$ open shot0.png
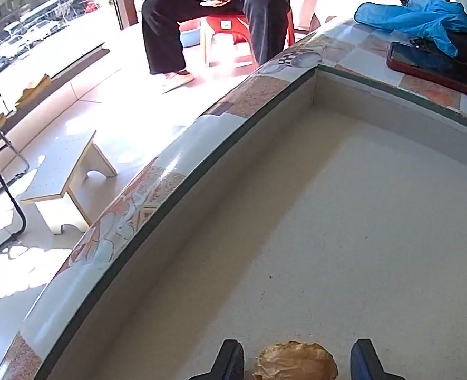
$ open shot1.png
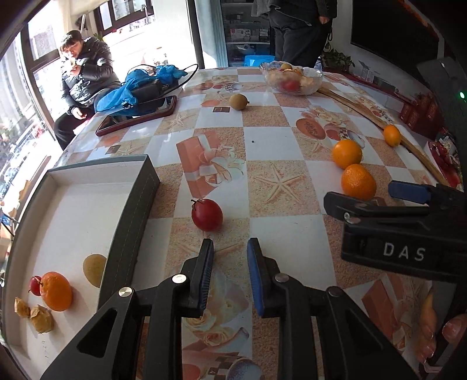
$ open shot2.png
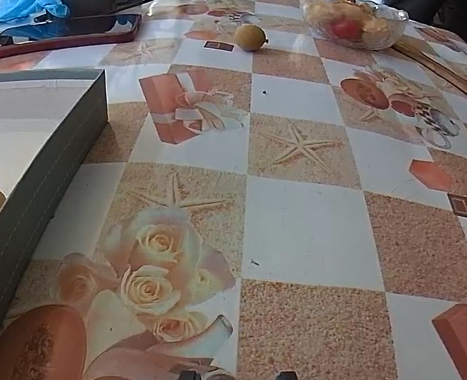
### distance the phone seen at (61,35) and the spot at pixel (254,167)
~27.1 cm

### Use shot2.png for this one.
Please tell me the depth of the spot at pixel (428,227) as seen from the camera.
~19.3 cm

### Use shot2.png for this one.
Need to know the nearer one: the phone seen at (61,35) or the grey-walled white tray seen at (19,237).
The grey-walled white tray

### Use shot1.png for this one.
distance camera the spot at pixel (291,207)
~14.6 cm

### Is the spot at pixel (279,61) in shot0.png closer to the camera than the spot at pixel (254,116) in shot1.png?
No

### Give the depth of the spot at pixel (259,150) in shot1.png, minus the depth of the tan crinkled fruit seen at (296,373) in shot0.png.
9.5 cm

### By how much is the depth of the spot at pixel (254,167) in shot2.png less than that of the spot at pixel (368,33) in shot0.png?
15.9 cm

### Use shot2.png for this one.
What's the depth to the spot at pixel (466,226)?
~19.9 cm

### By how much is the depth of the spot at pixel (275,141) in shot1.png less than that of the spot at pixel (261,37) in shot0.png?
90.3 cm

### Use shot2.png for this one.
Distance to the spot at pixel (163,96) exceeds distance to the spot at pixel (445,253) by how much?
~7.9 cm

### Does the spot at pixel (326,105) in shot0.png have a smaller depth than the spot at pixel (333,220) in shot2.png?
No

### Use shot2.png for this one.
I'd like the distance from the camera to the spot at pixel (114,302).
~13.9 cm

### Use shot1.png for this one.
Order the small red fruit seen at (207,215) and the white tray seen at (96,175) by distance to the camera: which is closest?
The small red fruit

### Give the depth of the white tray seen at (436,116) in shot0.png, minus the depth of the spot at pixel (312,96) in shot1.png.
-9.6 cm

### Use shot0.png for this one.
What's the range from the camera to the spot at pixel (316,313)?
~13.1 cm

